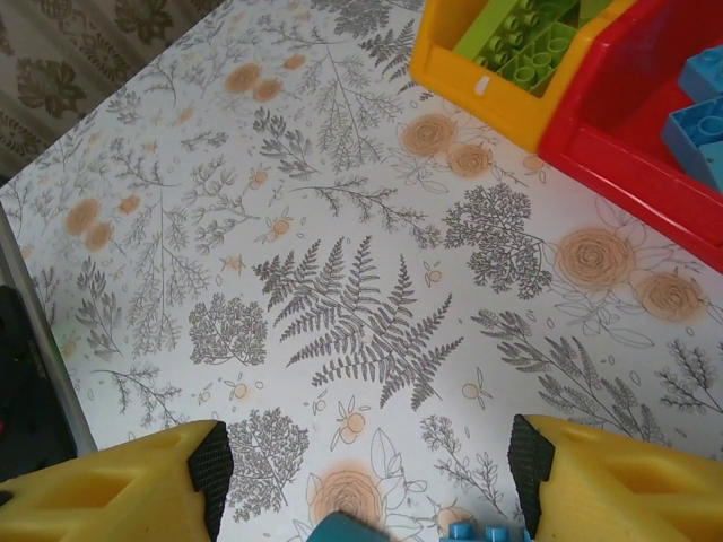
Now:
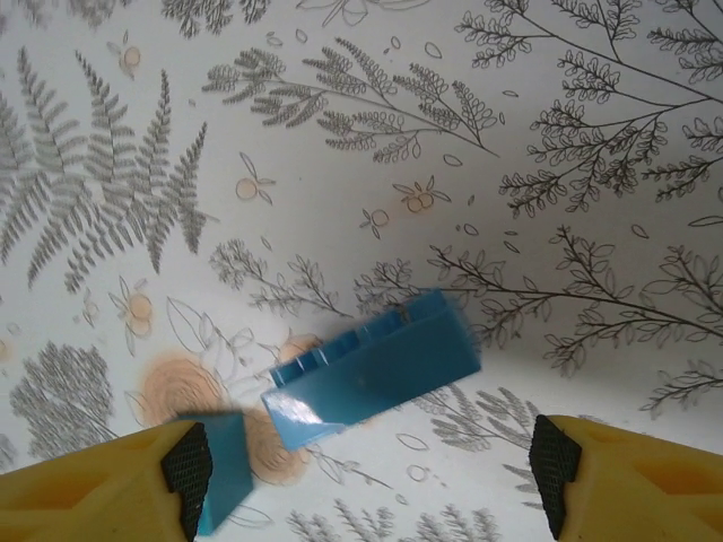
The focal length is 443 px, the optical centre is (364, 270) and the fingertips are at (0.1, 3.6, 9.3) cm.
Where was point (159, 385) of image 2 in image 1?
[338, 483]
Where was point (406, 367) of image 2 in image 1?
out of view
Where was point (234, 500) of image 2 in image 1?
out of view
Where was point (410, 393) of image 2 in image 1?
out of view
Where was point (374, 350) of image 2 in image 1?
out of view
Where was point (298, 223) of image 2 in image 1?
[496, 432]
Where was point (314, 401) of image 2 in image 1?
out of view
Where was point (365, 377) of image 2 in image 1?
out of view
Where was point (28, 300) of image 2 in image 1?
[281, 373]
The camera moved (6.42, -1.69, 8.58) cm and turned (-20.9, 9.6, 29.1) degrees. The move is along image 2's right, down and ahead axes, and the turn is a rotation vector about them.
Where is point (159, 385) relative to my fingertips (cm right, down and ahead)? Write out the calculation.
Match in image 1: (338, 483)
Lens distortion: small
Without the rotation = (338, 483) rotated by (20.9, -9.6, -29.1) degrees = (331, 319)
Parallax in x = 331 - 159 = 172 px
Pixels from centre = 331 - 364 = -33 px
Depth = (focal length * move right - pixels from centre * move ahead) / parallax = (443 * 6.42 - (-33) * 8.58) / 172 = (2844.06 - (-283.14)) / 172 = 3127.2 / 172 = 18.2 cm
Right of the camera = (x - centre x) * depth / focal length = (159 - 364) * 18.2 / 443 = -8.4 cm
Down from the camera = (y - centre y) * depth / focal length = (385 - 270) * 18.2 / 443 = 4.7 cm
Offset = (right, down, depth) - fingertips = (-8.4, 4.7, 18.2) - (0.1, 3.6, 9.3) = (-8.5, 1.1, 8.9) cm
Between the fingers? no
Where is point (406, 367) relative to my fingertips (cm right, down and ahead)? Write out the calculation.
Match in image 1: out of view, so can't triangulate
Estimated depth ~ 12.1 cm
Right of the camera = (x - centre x) * depth / focal length = (406 - 364) * 12.1 / 443 = 1.1 cm
Down from the camera = (y - centre y) * depth / focal length = (367 - 270) * 12.1 / 443 = 2.6 cm
Offset = (right, down, depth) - fingertips = (1.1, 2.6, 12.1) - (0.1, 3.6, 9.3) = (1.0, -1.0, 2.8) cm
Between the fingers? no
